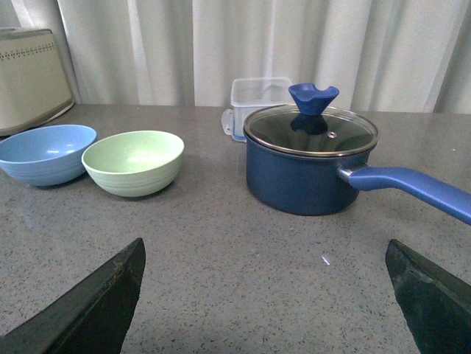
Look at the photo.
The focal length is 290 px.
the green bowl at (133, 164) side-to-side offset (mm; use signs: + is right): -166
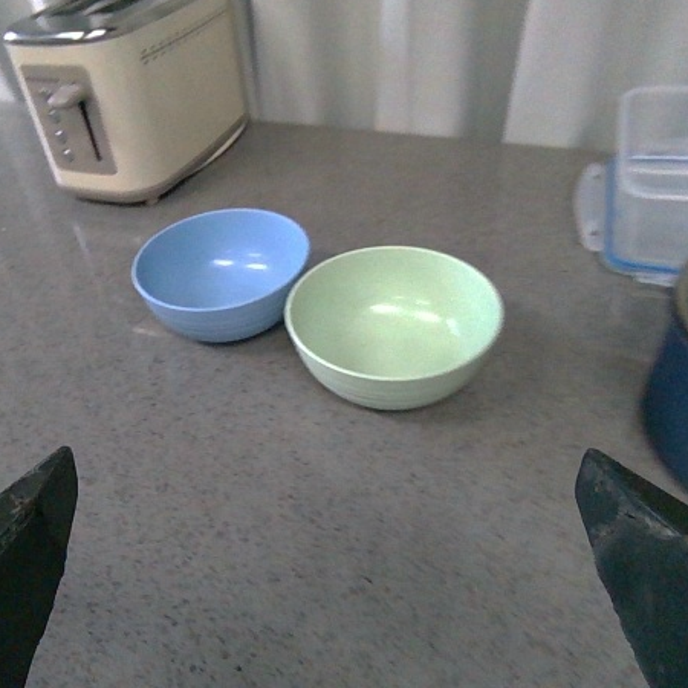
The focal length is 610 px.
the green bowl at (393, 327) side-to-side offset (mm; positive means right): +85
